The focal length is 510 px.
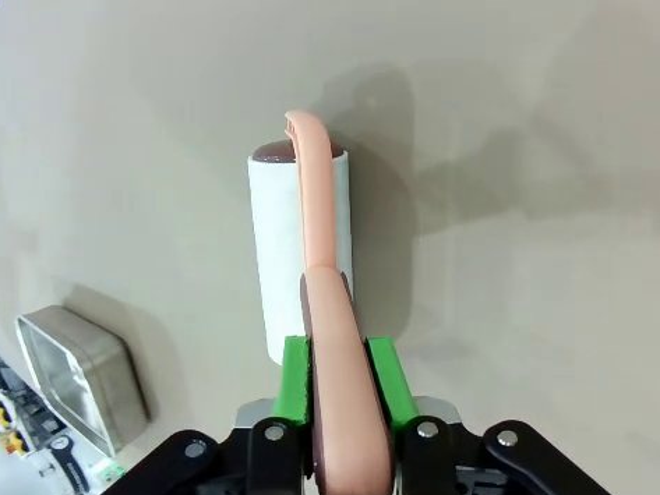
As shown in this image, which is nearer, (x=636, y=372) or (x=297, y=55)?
(x=636, y=372)

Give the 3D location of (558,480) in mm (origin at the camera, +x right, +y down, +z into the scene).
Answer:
(46, 47, 87)

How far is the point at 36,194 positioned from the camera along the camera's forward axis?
1.584 feet

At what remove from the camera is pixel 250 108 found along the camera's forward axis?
0.268 meters

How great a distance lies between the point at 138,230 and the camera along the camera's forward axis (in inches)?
14.62

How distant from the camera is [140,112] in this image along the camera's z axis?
0.328 metres

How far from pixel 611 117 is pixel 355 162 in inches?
4.73

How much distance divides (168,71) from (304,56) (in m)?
0.112

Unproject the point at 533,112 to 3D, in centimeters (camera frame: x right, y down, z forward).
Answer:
(7.9, -5.3, 18.3)

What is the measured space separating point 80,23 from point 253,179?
27.0 centimetres

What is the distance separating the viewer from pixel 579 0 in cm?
15.7

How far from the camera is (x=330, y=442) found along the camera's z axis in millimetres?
113

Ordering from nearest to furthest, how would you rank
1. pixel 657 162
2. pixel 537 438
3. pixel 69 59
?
pixel 537 438
pixel 657 162
pixel 69 59

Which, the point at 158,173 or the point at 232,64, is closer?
the point at 232,64

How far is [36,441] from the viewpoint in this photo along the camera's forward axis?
1.800m

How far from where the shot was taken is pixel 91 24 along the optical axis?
338 mm

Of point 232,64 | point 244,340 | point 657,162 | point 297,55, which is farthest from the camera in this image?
point 244,340

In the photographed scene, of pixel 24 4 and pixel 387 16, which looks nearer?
pixel 387 16

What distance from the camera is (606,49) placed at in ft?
0.516

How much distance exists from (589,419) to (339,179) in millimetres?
161

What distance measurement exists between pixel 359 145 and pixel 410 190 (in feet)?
0.108

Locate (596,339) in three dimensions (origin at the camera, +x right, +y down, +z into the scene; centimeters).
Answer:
(11.4, 4.0, 19.4)

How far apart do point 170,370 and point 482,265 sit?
297 mm
